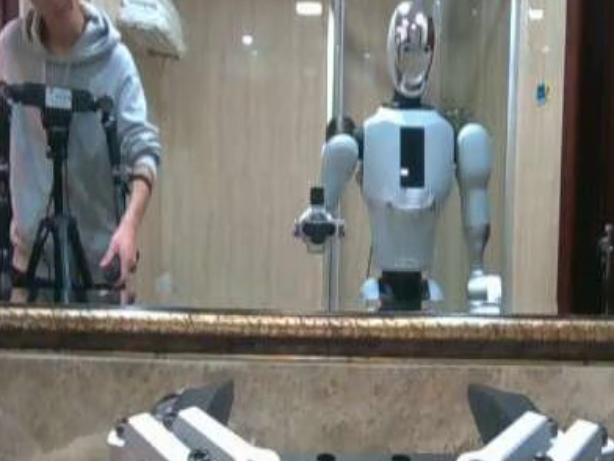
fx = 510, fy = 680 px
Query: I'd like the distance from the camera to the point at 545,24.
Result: I'd estimate 1240mm.
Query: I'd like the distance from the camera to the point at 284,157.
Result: I'd estimate 1605mm.
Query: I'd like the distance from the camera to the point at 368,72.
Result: I'd estimate 1624mm.
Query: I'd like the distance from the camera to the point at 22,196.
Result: I'd estimate 922mm.
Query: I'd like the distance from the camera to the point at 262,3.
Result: I'd estimate 1623mm.
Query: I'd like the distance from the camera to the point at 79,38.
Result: I'd estimate 944mm.
